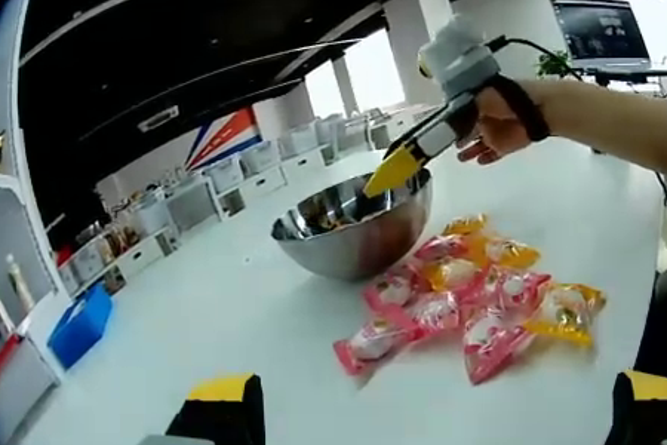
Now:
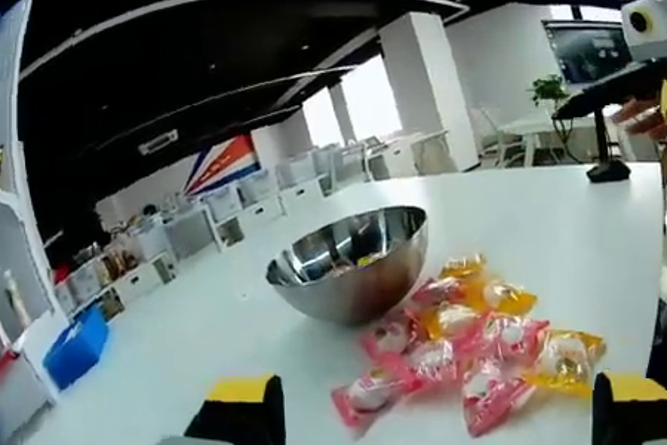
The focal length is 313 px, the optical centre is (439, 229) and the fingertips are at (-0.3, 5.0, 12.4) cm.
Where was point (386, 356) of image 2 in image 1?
[389, 308]
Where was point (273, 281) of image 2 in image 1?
[278, 237]
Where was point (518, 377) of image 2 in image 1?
[518, 325]
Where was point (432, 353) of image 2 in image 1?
[434, 303]
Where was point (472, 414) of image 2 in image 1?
[473, 362]
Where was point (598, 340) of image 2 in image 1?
[597, 293]
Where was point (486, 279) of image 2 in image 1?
[488, 236]
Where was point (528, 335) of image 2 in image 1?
[529, 287]
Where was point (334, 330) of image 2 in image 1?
[337, 285]
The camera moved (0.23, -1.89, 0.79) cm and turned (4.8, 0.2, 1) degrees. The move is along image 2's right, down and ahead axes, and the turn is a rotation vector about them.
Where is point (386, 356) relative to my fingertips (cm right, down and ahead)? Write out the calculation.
Same point in image 1: (389, 308)
Lens distortion: too large to triangulate
Depth by eye: about 25.9 cm
Right of the camera: about -4.7 cm
Down from the camera: about 11.3 cm
From the fingertips = (right, down, depth) - fingertips = (-4.7, 11.3, 25.9) - (-0.3, 5.0, 12.4) = (-4.4, 6.3, 13.5) cm
Would the fingertips close on that exact spot? no
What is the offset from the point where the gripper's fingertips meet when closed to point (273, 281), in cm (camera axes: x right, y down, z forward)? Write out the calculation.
Same point in image 1: (278, 237)
Lens distortion: too large to triangulate
Depth by eye: about 30.3 cm
Right of the camera: about -18.1 cm
Down from the camera: about 5.6 cm
From the fingertips = (right, down, depth) - fingertips = (-18.1, 5.6, 30.3) - (-0.3, 5.0, 12.4) = (-17.8, 0.6, 17.9) cm
Would the fingertips close on that exact spot? no
